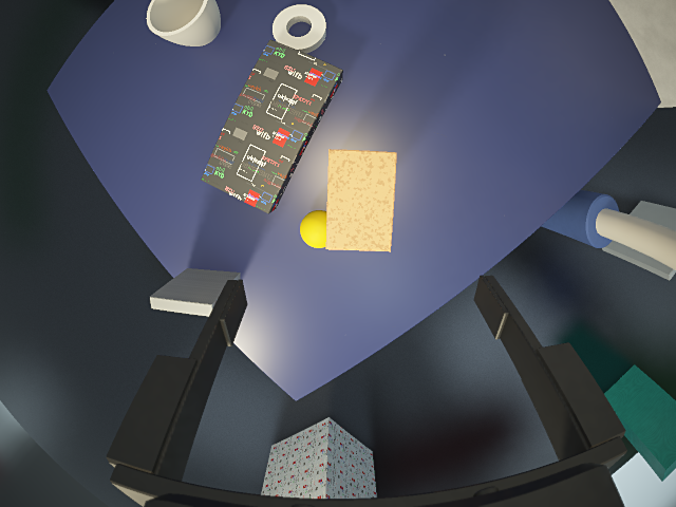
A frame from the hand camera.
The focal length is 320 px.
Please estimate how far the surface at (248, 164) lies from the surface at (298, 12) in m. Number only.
0.21
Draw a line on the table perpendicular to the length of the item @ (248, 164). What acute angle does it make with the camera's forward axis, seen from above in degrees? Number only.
63
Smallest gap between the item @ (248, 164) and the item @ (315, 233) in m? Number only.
0.04
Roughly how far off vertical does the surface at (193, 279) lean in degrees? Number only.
0
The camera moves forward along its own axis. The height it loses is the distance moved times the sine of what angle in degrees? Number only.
74
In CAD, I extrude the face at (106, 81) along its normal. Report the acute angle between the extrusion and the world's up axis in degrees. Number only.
0
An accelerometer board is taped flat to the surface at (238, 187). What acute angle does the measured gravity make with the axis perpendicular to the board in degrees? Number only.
0
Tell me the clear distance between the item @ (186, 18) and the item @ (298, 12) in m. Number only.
0.07
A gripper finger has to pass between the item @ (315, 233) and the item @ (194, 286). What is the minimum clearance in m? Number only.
0.11
